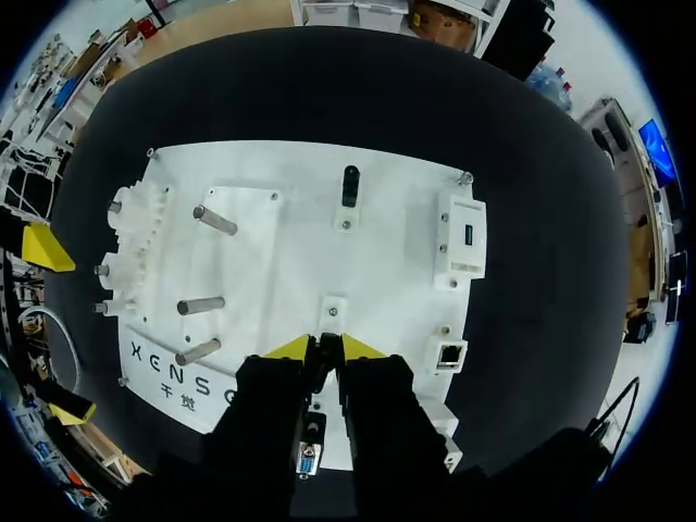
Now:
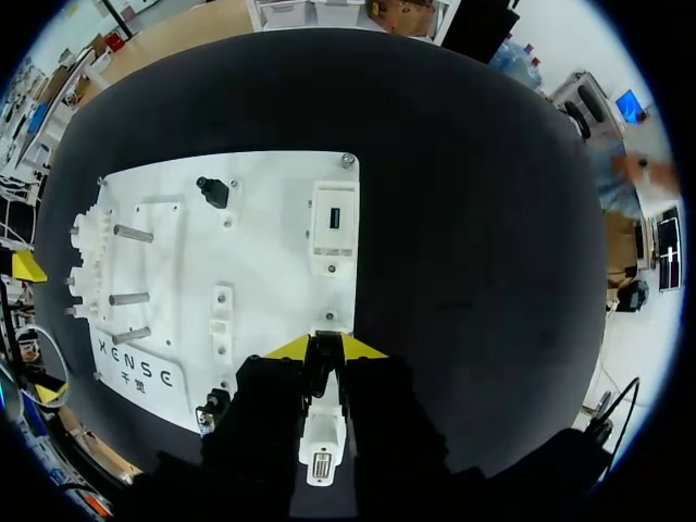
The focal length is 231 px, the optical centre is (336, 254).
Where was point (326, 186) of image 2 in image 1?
[460, 202]
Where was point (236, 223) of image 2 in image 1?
[356, 225]
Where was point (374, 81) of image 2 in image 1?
[470, 101]
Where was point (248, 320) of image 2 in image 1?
[361, 333]
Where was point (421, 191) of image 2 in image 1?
[515, 217]
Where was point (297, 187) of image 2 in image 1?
[420, 197]
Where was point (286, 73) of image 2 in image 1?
[387, 74]
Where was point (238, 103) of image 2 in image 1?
[340, 94]
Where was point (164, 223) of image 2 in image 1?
[256, 213]
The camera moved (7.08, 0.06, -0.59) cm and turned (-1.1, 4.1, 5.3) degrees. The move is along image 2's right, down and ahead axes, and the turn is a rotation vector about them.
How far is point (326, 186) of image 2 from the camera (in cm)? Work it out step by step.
Same point in image 1: (460, 202)
Lens distortion: too large to triangulate
Depth by eye ~ 13.7 cm
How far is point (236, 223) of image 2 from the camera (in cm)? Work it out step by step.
Same point in image 1: (356, 225)
Lens distortion: too large to triangulate
Depth by eye ~ 15.3 cm
